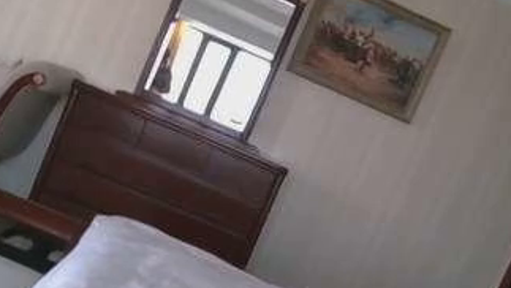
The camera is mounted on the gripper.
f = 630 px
Question: The framed painting width, in meters? Just the number.
Answer: 0.80

Question: Give me the depth of the dark wooden dresser at <124, 157>. Give it in meters. Just the number.
Answer: 3.16

